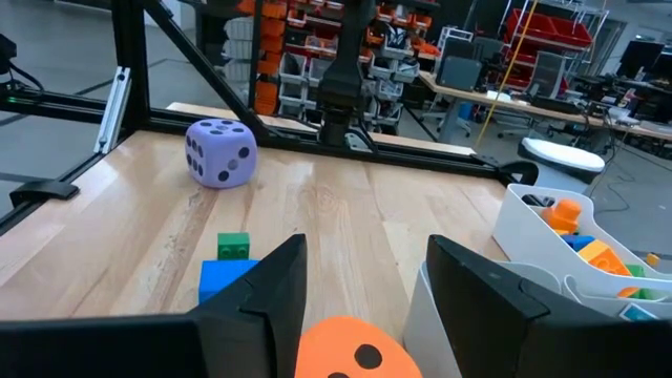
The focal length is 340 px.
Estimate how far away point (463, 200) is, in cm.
60.4
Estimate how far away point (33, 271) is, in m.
0.30
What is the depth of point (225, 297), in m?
0.07
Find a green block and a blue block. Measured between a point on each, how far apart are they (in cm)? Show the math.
Green block: pixel (232, 242), depth: about 34.3 cm
Blue block: pixel (221, 271), depth: about 30.6 cm
Offset in the image plane: about 2.1 cm
Depth offset = 34.3 - 30.6 = 3.7 cm
Straight-line distance = sqrt(offset in the image plane^2 + depth offset^2) = sqrt(2.1^2 + 3.7^2) = 4.3 cm
